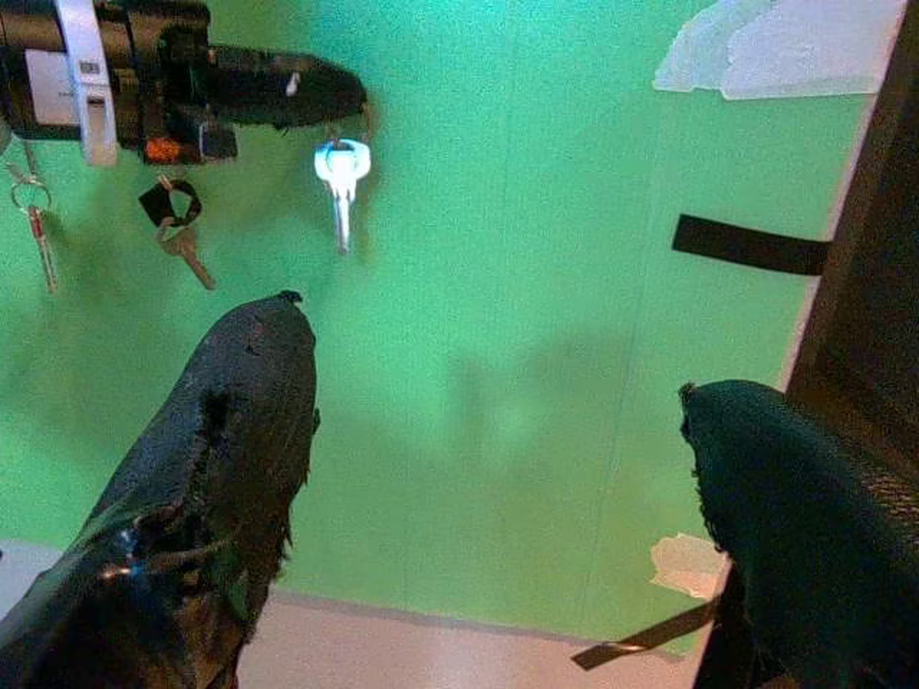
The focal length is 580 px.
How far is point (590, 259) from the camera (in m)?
0.287
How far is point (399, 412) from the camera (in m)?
0.337
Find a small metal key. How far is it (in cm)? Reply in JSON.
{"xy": [342, 161], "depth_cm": 27.6}
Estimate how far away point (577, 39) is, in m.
0.253
